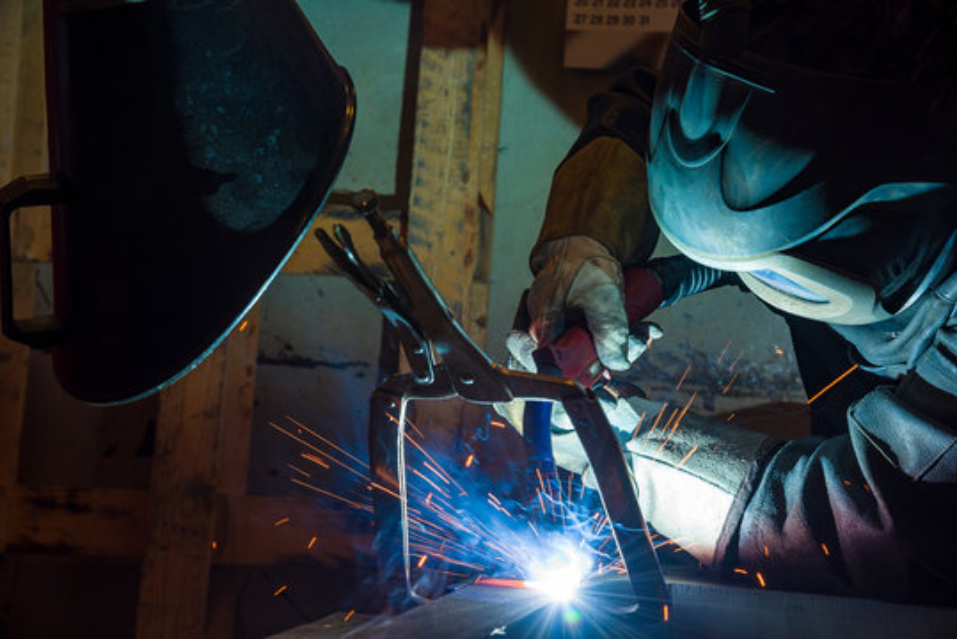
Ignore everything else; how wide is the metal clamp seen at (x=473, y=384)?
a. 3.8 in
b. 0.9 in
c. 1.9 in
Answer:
a. 3.8 in
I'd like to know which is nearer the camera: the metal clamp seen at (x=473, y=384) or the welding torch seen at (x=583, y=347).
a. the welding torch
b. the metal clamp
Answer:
b. the metal clamp
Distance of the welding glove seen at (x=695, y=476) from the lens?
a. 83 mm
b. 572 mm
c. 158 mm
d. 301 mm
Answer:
b. 572 mm
